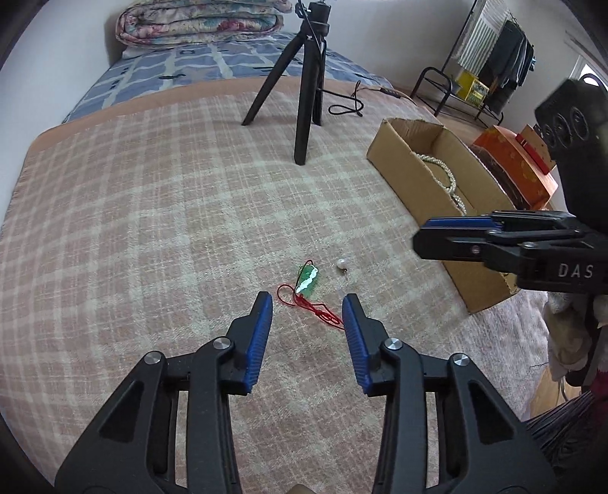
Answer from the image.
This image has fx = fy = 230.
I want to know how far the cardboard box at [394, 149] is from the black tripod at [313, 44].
16 cm

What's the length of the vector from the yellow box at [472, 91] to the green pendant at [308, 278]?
240 cm

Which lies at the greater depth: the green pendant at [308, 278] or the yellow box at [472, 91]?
the yellow box

